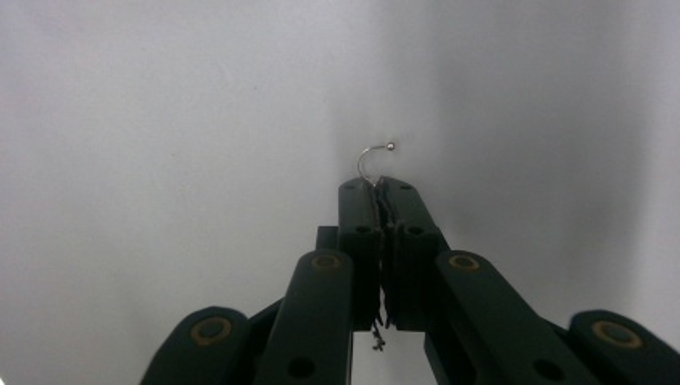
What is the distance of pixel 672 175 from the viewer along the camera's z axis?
0.105 m

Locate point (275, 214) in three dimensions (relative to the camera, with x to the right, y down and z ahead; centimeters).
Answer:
(-2.0, 0.7, 11.0)

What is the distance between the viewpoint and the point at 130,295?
0.399 ft

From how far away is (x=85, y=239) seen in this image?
0.114 m

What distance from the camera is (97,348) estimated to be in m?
0.131

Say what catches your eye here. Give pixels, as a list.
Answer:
- small wire hook [390,146]

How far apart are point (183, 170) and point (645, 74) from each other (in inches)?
5.27

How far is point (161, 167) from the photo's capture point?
0.343 ft

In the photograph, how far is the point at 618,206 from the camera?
10.9 centimetres

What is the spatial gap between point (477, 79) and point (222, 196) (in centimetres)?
8.2

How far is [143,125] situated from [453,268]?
0.301 feet

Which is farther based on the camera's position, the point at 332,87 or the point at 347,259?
the point at 332,87

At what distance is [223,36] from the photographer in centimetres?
9.2

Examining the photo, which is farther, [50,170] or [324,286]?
[50,170]

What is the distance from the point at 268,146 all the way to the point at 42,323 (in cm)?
11.0

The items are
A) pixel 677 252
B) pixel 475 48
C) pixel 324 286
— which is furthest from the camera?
pixel 677 252

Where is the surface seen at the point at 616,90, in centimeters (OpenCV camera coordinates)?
(7.7, -2.8, 9.7)

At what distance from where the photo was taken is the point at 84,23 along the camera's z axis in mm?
91
